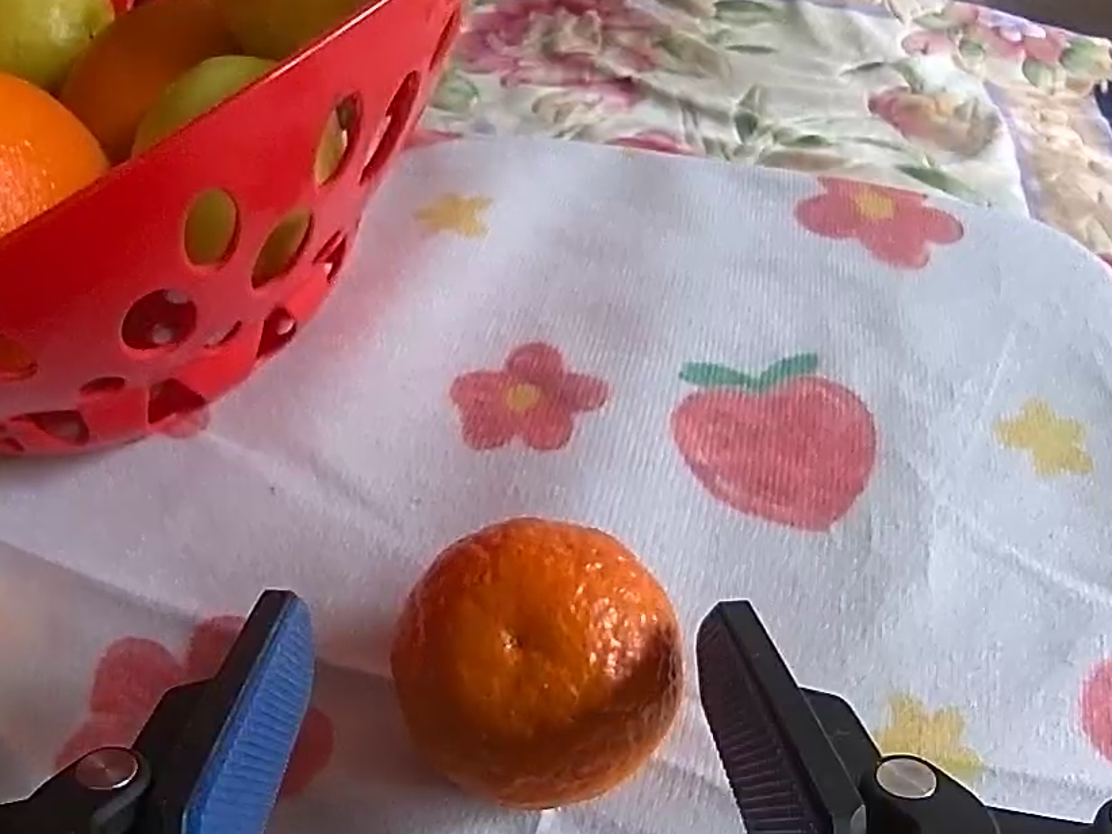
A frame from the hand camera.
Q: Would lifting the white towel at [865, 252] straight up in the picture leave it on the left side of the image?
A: no
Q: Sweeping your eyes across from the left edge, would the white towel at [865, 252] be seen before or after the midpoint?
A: after
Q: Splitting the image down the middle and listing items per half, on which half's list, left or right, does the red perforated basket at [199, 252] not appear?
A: right
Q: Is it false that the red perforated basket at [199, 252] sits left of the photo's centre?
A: no
